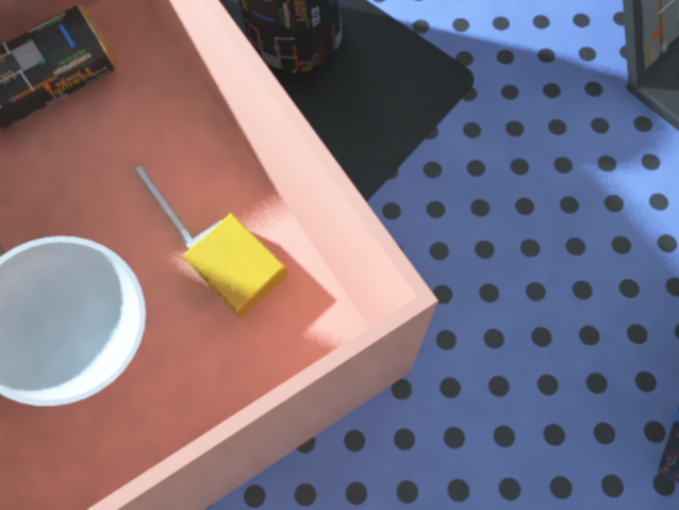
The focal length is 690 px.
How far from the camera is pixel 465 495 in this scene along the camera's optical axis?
439 mm

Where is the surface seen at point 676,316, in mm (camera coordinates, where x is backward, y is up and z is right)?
(-476, -42, 231)

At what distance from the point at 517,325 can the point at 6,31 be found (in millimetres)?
452

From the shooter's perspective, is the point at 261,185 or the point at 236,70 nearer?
the point at 236,70

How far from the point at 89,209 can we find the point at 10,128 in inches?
3.89

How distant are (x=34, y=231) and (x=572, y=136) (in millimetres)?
405

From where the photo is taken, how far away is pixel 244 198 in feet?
1.674

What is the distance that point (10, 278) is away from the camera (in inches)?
13.94

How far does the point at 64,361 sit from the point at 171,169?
204 mm

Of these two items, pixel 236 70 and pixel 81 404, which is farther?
pixel 81 404

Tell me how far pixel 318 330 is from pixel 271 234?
0.259ft

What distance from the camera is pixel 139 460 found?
0.448m

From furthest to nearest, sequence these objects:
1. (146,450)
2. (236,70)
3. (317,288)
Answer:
(317,288)
(146,450)
(236,70)

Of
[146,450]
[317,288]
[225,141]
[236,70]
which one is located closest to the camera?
[236,70]

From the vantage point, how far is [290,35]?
0.501 m

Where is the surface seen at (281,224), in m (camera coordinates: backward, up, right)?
(-0.503, 0.022, -0.042)

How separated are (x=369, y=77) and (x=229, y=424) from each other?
0.339 metres

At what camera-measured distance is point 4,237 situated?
504mm

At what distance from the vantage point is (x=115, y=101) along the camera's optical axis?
54.2 centimetres

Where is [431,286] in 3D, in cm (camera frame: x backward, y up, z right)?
(-48.7, -2.2, 6.5)

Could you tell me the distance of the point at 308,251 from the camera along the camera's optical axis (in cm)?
49.5

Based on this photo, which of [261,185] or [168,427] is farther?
[261,185]

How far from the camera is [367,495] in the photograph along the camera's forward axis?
44.1 cm
